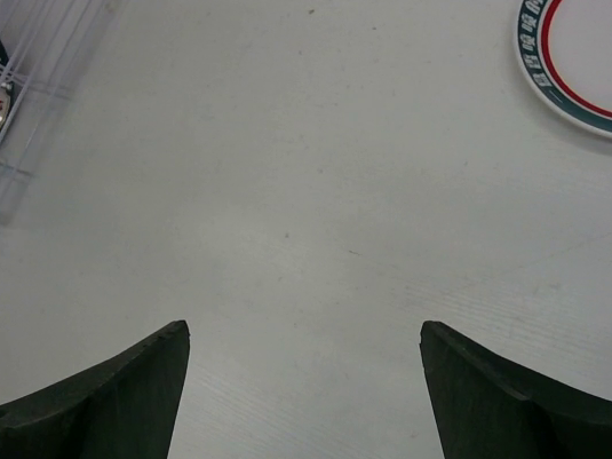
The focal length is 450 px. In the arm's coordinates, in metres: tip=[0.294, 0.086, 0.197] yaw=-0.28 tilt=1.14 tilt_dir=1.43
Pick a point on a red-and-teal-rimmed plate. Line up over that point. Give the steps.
Red-and-teal-rimmed plate: pixel (591, 40)
Where the gripper would land: (386, 365)
Gap right in the image ≈ 0.174 m
Gap up in the image ≈ 0.235 m
Image right, in the arm's axes = (cos(yaw), sin(yaw)) = (cos(-0.28), sin(-0.28)) = (0.961, -0.276)
Image up, in the arm's axes = (-sin(yaw), cos(yaw)) = (0.276, 0.961)
Move = gap right * image right + gap up * image up = 0.174 * (0.961, -0.276) + 0.235 * (0.276, 0.961) = (0.232, 0.178) m
Target = tip + move = (0.294, 0.086) + (0.232, 0.178) = (0.526, 0.264) m
Length of the move = sqrt(0.232^2 + 0.178^2) = 0.292 m
Lined up before moving (within 0.02 m)? 0.292 >= 0.02, so no
